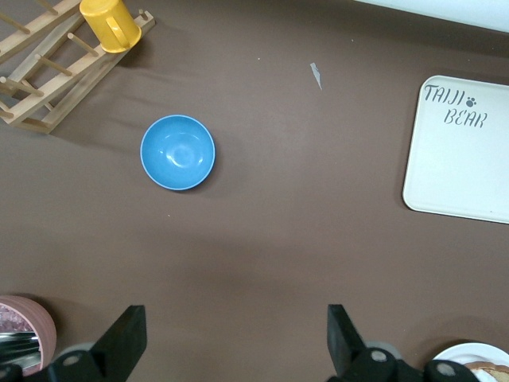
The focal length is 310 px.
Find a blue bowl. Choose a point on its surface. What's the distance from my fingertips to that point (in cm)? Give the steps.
Where the fingertips would meet: at (237, 311), depth ~ 16.4 cm
Blue bowl: at (177, 150), depth ~ 58.9 cm
Forward = object depth - fingertip depth = 58.9 - 16.4 = 42.5 cm
Right of the fingertips ~ -14.1 cm
Down from the fingertips ~ -14.6 cm
Straight-line distance = sqrt(forward**2 + right**2 + down**2) = sqrt(42.5**2 + (-14.1)**2 + (-14.6)**2) = 47.1 cm
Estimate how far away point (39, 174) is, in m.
0.606
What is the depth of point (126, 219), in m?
0.612
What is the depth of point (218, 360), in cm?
62.9
